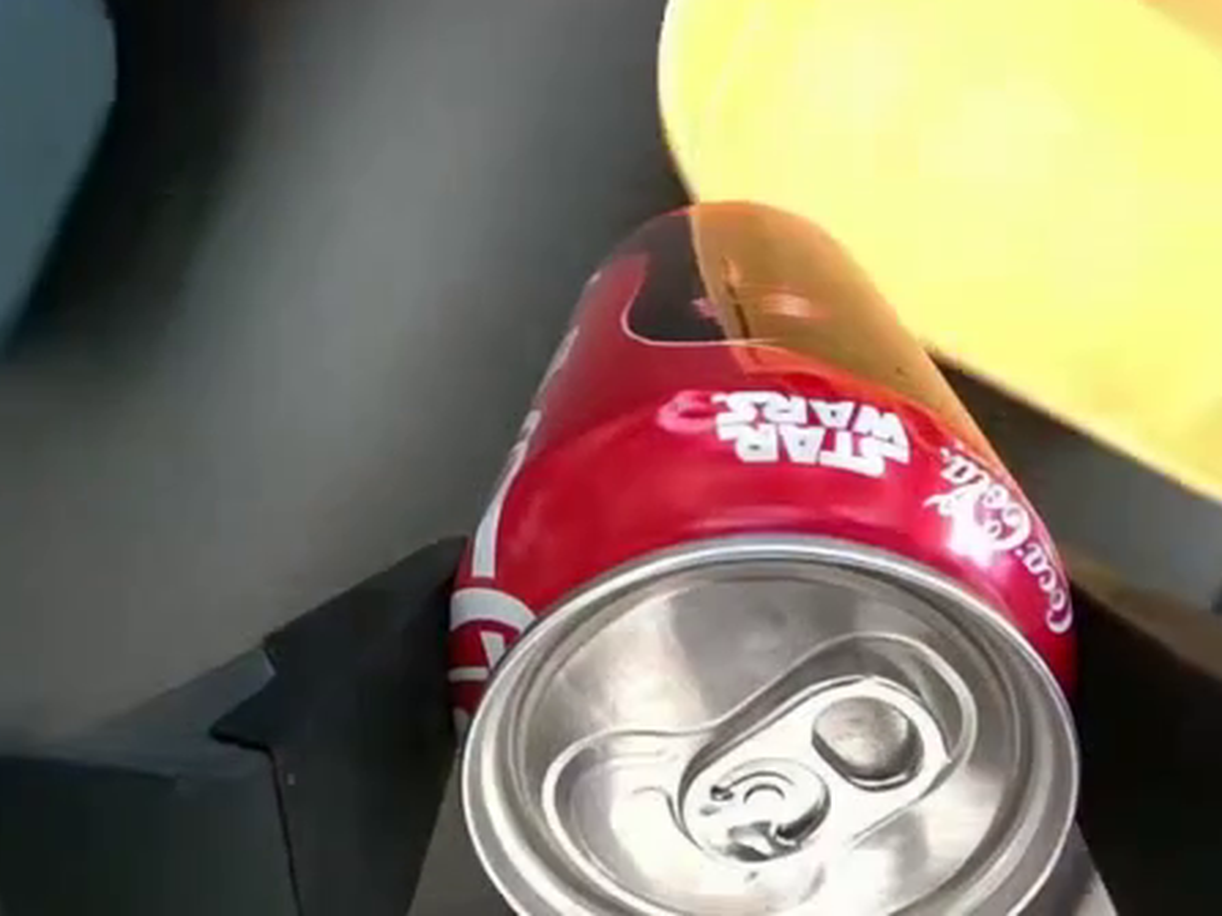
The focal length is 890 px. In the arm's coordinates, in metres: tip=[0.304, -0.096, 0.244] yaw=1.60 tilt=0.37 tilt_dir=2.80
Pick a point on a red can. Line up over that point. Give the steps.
Red can: at (753, 646)
Spot straight below the gripper: (746, 587)
Gap right in the image ≈ -0.007 m
Gap up in the image ≈ 0.001 m
Image right, in the arm's axes = (cos(yaw), sin(yaw)) = (cos(1.60), sin(1.60)) = (-0.029, 1.000)
Image up, in the arm's axes = (-sin(yaw), cos(yaw)) = (-1.000, -0.029)
Move = gap right × image right + gap up × image up = -0.007 × (-0.029, 1.000) + 0.001 × (-1.000, -0.029) = (-0.001, -0.007) m
Target = tip + move = (0.304, -0.096) + (-0.001, -0.007) = (0.303, -0.103) m
Length of the move = √((-0.001)² + (-0.007)²) = 0.007 m
Lined up to begin with (within 0.02 m)? 0.007 < 0.02, so yes
